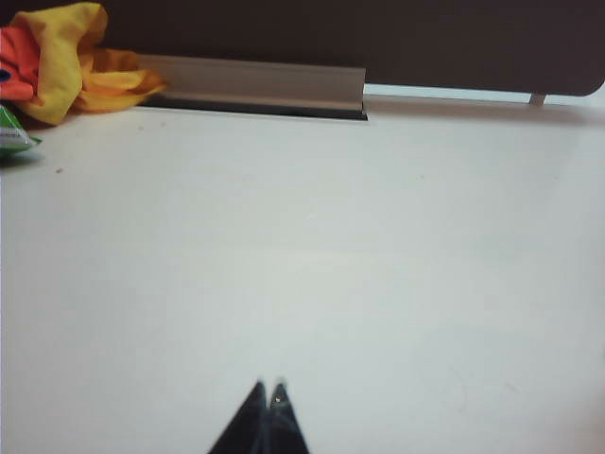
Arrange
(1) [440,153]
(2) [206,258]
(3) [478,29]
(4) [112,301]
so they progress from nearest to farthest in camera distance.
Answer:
(4) [112,301] → (2) [206,258] → (1) [440,153] → (3) [478,29]

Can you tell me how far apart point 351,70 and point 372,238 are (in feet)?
1.371

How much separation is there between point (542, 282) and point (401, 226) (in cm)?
12.5

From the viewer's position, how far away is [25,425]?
0.223 m

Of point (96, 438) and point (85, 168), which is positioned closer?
point (96, 438)

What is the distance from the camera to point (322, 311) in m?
0.306

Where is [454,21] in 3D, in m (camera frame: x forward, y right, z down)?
(0.694, 0.231, -0.333)

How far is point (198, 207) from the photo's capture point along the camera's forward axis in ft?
1.363

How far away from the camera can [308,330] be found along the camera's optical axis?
29.0cm

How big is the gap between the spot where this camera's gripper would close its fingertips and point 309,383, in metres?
0.169

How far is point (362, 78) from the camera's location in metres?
0.712

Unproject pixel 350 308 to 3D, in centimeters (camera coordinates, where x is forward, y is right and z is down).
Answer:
(30.9, 2.9, 5.8)

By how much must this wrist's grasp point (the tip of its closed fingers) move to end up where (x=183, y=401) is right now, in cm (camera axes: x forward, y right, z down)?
(14.6, -6.1, 5.9)

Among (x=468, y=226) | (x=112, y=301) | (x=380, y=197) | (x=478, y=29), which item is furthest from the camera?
(x=478, y=29)

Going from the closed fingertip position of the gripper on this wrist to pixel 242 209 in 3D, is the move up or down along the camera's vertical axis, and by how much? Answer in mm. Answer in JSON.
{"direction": "up", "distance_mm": 56}

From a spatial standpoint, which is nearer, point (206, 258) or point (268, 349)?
point (268, 349)

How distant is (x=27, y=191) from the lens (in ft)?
1.386

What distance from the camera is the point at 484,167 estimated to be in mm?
530

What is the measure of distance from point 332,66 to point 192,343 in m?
0.561

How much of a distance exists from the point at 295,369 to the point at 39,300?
187 millimetres

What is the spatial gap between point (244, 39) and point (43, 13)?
0.937ft

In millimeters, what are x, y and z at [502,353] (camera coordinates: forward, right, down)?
(283, 126, 82)

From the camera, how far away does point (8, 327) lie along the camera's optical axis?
27.8cm

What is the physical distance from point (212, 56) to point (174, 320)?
56.7 centimetres

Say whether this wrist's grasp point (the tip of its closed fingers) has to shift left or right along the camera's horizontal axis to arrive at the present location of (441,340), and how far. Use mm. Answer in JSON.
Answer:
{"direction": "right", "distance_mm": 97}

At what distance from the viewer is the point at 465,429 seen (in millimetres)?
236

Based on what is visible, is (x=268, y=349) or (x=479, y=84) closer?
(x=268, y=349)
